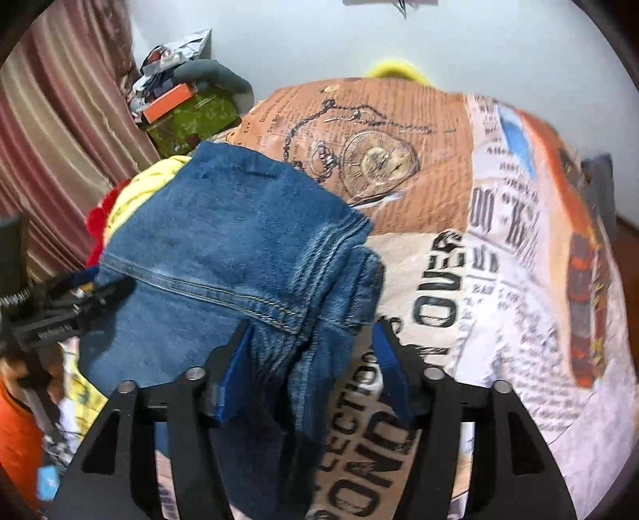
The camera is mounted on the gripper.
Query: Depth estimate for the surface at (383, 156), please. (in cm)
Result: about 34.4cm
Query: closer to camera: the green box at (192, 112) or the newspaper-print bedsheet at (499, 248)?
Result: the newspaper-print bedsheet
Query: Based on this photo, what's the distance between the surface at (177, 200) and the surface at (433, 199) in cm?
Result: about 25.3cm
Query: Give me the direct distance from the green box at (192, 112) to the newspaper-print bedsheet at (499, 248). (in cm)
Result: about 149.6cm
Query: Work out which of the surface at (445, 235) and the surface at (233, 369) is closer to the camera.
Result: the surface at (233, 369)
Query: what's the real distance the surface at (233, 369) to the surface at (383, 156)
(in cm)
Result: about 36.3cm
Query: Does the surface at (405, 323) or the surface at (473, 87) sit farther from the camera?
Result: the surface at (473, 87)
